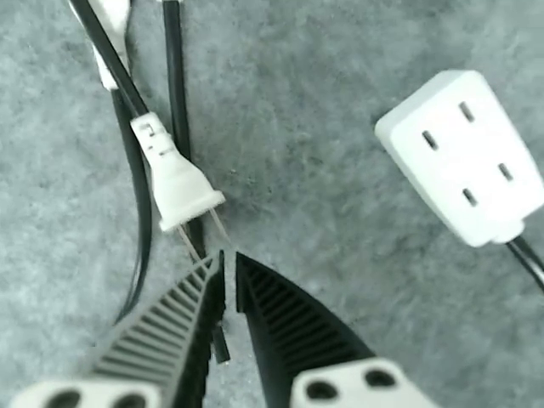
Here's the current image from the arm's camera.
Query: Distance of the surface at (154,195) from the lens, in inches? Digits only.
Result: 4.5
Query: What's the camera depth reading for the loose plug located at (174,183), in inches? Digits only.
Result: 4.4
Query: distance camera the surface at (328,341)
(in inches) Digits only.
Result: 3.2
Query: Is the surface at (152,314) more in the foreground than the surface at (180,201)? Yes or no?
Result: yes
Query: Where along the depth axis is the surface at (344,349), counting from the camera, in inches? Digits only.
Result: 3.0
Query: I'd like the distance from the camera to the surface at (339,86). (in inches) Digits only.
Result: 4.5
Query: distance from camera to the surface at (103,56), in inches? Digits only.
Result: 4.4
